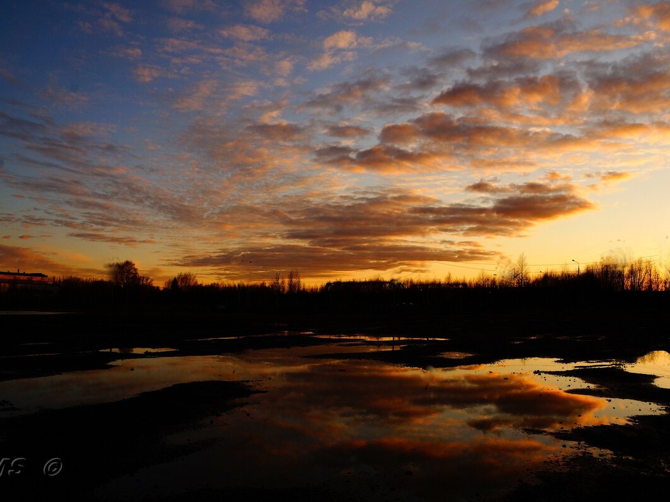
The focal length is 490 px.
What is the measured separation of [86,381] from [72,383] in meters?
0.45

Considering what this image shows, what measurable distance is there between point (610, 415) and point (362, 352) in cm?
1417

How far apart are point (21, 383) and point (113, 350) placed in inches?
374

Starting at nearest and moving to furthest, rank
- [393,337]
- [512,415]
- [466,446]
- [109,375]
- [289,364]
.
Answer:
1. [466,446]
2. [512,415]
3. [109,375]
4. [289,364]
5. [393,337]

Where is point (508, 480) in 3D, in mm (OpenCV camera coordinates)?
(2748, 3635, 7727)

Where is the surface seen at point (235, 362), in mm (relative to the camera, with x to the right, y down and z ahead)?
(-4262, 4811, 20960)

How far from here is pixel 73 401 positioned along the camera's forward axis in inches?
505

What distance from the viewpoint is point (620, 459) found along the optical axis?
8.85 meters

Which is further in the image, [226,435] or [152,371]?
[152,371]

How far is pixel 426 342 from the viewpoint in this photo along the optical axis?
31.0m

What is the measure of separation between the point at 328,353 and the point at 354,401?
11.3 metres

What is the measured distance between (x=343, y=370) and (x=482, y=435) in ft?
30.1

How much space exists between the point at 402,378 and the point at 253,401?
20.2 ft

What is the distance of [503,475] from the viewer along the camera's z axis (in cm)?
793

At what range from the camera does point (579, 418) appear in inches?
461

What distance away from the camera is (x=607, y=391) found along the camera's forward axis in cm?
1515

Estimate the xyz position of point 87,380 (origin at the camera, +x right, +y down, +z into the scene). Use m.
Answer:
(-8.12, 4.27, 15.99)

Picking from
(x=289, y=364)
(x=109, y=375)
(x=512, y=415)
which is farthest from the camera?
(x=289, y=364)

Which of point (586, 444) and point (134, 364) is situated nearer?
point (586, 444)

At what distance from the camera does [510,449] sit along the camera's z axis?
9316 mm

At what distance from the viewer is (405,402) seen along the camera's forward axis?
13231mm

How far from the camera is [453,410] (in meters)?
12.4

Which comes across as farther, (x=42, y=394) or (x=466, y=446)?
(x=42, y=394)
